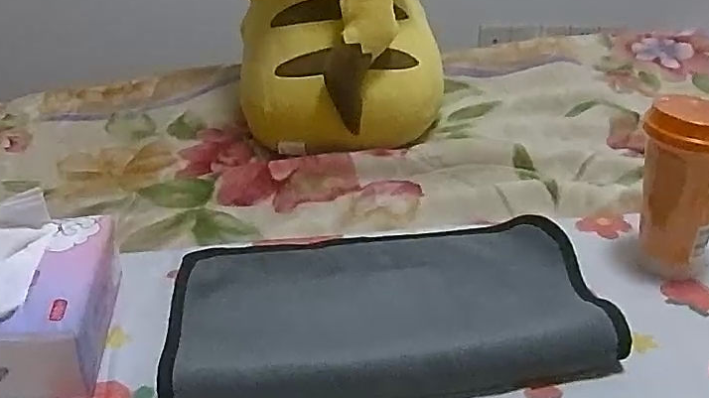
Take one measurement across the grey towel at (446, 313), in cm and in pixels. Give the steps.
Actual size ≈ 31.1 cm
Edge pixels: (164, 343), (602, 298)
Size in pixels = √((602 - 164)² + (343 - 298)²) = 440 px
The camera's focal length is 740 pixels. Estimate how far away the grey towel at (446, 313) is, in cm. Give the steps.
Distance = focal length · actual size / size in pixels = 740 · 31.1 / 440 = 52.3 cm
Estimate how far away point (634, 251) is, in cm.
62.1
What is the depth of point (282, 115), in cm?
79.8
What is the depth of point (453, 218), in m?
0.71
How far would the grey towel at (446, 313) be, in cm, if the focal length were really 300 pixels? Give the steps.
Distance = focal length · actual size / size in pixels = 300 · 31.1 / 440 = 21.2 cm
